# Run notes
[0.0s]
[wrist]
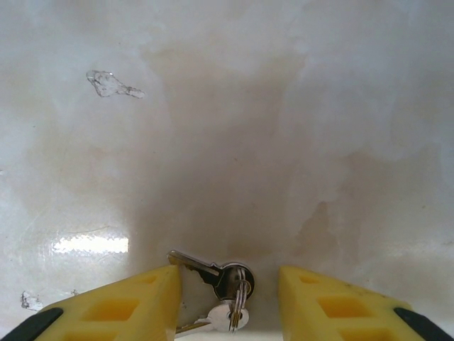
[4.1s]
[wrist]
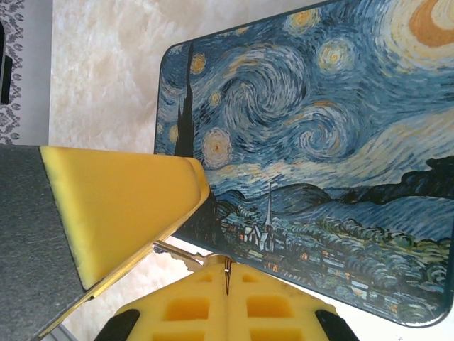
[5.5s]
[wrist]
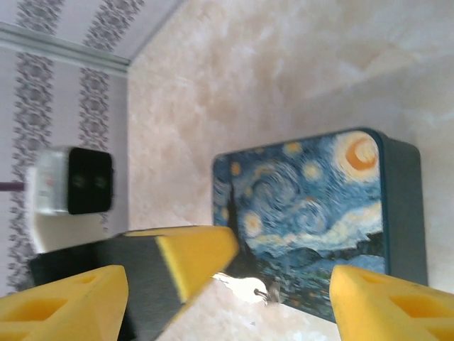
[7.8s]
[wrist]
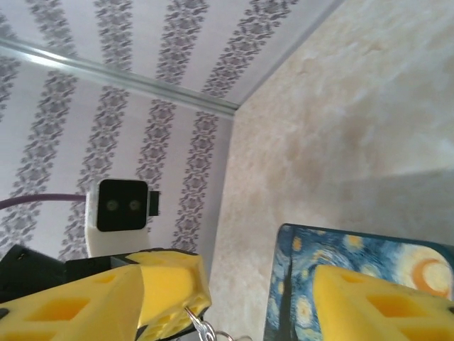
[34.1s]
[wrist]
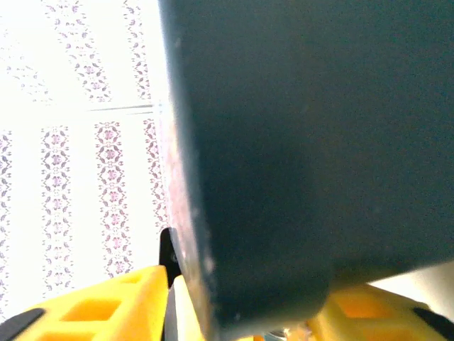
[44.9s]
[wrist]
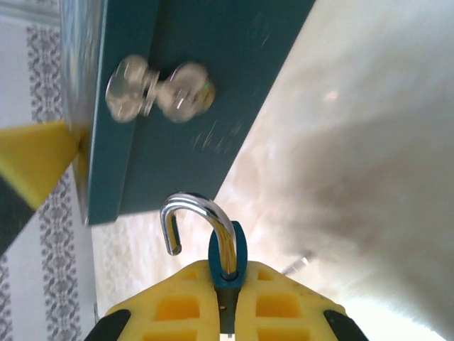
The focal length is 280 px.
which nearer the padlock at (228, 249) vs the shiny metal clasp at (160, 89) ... The padlock
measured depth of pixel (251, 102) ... 0.13 meters
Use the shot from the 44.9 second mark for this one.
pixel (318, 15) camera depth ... 0.11 meters
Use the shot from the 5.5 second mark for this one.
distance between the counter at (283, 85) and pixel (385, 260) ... 0.22 meters
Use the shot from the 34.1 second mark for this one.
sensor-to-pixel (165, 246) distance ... 0.19 meters
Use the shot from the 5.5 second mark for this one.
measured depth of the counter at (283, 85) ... 0.32 meters
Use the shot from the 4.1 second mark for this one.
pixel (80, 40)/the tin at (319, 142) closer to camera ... The tin at (319, 142)
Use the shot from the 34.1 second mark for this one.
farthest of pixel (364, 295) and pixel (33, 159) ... Pixel (33, 159)
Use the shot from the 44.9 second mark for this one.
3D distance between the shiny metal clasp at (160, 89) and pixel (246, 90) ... 0.04 meters
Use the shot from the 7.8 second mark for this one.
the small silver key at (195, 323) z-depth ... 0.16 meters
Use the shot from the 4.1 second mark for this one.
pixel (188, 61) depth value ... 0.18 meters
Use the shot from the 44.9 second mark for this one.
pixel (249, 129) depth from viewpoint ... 0.14 meters
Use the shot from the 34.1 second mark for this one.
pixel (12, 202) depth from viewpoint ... 0.68 meters
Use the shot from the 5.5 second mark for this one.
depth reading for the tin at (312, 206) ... 0.20 meters
